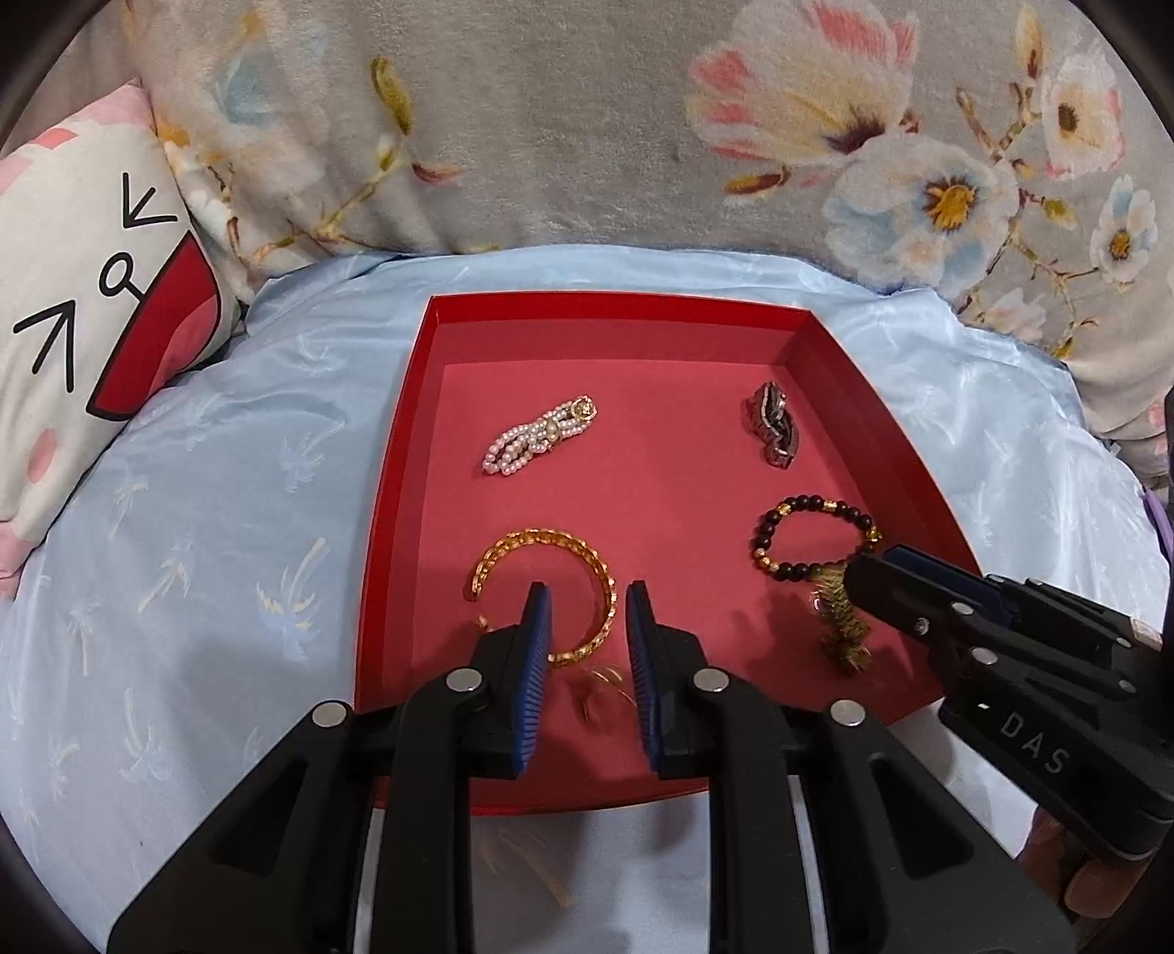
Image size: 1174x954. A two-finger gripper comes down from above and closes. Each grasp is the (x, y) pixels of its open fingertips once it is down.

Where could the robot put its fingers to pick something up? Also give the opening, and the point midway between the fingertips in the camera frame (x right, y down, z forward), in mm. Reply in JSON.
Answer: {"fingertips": [[734, 423], [809, 429]], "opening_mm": 51, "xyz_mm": [108, -29, 246]}

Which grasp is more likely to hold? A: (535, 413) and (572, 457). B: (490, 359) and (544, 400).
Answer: A

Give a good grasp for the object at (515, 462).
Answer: [[517, 420], [563, 463]]

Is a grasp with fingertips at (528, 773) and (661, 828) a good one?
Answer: No

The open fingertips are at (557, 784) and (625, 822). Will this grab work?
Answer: No

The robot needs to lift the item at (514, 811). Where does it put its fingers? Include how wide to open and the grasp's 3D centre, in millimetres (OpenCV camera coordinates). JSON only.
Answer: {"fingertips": [[588, 768], [594, 840]], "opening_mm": 25, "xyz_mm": [1, 101, 113]}

